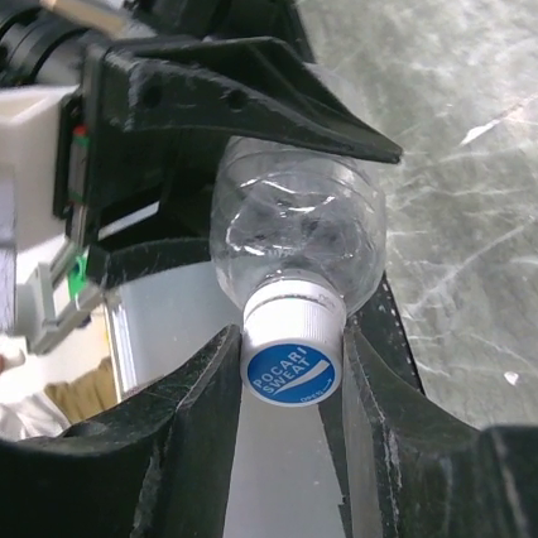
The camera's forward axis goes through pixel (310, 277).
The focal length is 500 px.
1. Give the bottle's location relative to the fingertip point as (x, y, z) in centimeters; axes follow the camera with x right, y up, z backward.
(0.1, 4.0, -2.3)
